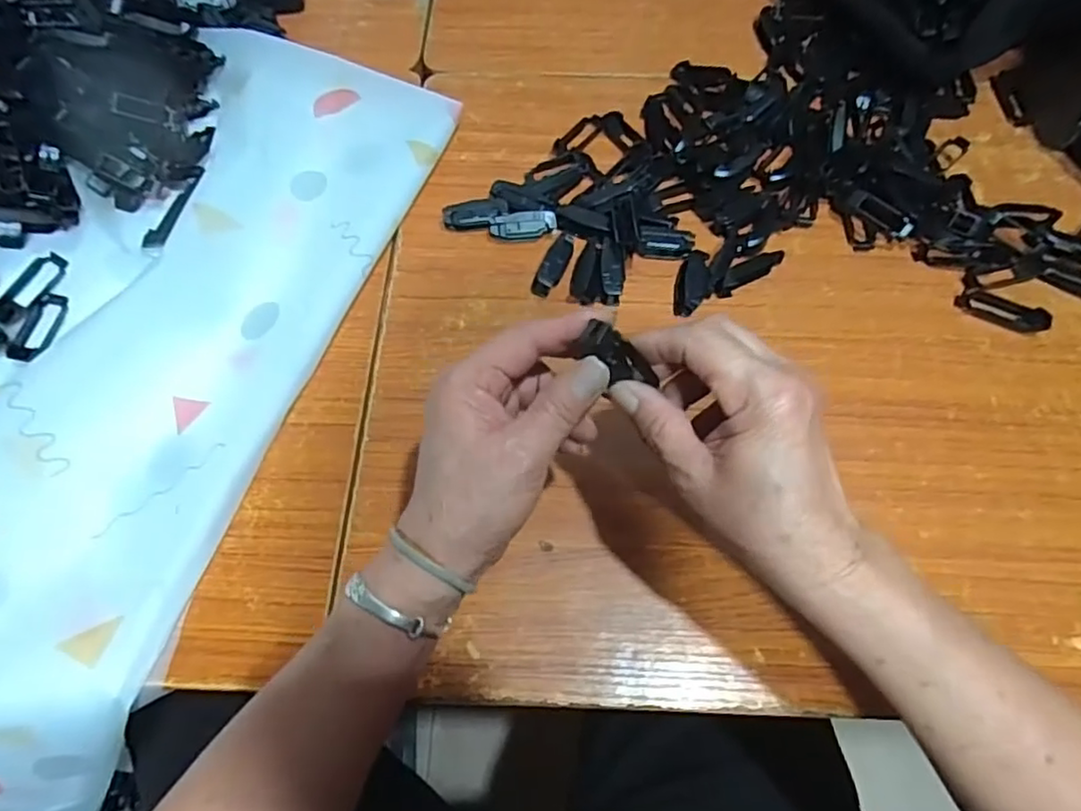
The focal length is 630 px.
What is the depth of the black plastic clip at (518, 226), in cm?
47.3
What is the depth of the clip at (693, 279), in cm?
45.2
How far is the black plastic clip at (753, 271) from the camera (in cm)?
45.9
